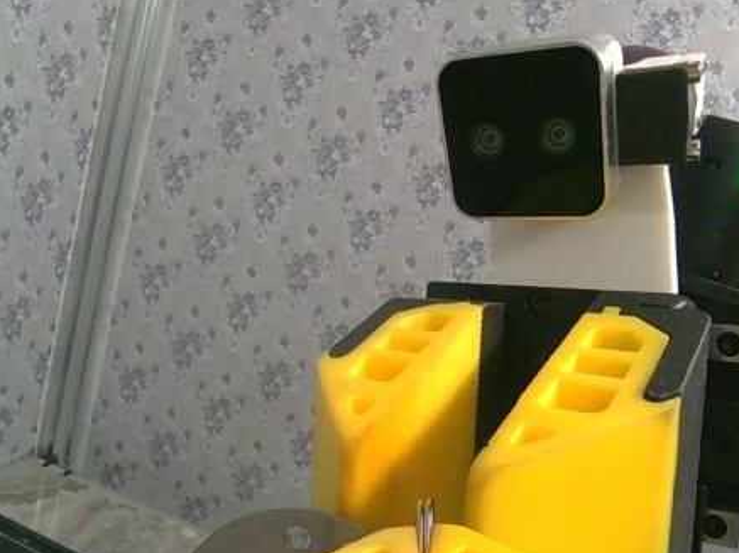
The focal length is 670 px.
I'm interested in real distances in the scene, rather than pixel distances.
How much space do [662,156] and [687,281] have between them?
0.244ft

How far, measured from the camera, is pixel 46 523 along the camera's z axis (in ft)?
2.16

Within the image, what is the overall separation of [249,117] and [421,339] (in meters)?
0.66

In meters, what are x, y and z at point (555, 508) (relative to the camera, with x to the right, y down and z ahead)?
(0.028, 0.035, 0.097)

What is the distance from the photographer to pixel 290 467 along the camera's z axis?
76.6cm

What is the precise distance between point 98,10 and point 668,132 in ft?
2.36

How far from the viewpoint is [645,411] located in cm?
10.4

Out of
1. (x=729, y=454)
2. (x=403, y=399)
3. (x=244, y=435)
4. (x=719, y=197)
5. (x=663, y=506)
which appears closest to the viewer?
(x=663, y=506)

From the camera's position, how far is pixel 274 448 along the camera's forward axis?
2.528 ft

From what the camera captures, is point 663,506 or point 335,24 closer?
point 663,506

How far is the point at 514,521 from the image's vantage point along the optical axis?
96mm

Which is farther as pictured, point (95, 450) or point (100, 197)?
point (95, 450)

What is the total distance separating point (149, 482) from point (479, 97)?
0.78m

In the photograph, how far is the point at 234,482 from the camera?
788mm

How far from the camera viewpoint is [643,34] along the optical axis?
633 millimetres

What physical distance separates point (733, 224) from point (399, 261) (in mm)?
509

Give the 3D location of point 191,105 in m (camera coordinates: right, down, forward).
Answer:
(-0.200, -0.192, 0.775)

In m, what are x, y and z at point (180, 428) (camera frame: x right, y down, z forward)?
(-0.228, 0.184, 0.805)

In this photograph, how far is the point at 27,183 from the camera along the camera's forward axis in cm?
70.6

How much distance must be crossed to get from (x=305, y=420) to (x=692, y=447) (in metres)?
0.67

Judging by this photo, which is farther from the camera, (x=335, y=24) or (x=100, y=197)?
(x=100, y=197)

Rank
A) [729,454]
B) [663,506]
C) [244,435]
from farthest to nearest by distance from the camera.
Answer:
[244,435], [729,454], [663,506]

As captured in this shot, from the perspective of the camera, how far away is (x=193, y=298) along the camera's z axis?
0.79 meters
